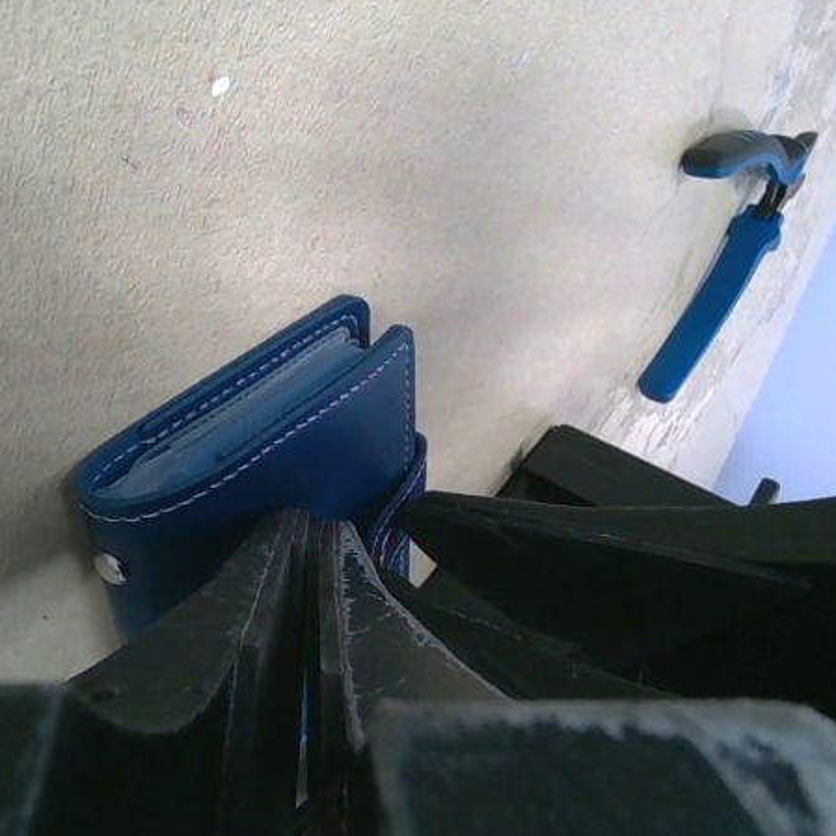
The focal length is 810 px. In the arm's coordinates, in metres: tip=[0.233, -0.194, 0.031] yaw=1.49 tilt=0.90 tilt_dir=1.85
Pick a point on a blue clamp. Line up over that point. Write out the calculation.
Blue clamp: at (721, 283)
Spot straight below the gripper: (218, 475)
Error right in the image ≈ 0.308 m
Error up in the image ≈ -0.056 m, ignoring height (the point only appears above the landing spot because of the viewpoint)
Image right, in the arm's axes = (cos(yaw), sin(yaw)) = (cos(1.49), sin(1.49)) = (0.081, 0.997)
Image up, in the arm's axes = (-sin(yaw), cos(yaw)) = (-0.997, 0.081)
Move = error right × image right + error up × image up = 0.308 × (0.081, 0.997) + (-0.056) × (-0.997, 0.081) = (0.081, 0.303) m
New position = tip + move = (0.233, -0.194) + (0.081, 0.303) = (0.314, 0.109) m
Distance to move = √(0.081² + 0.303²) = 0.314 m
Lined up before moving (within 0.02 m)? 0.314 ≥ 0.02, so no
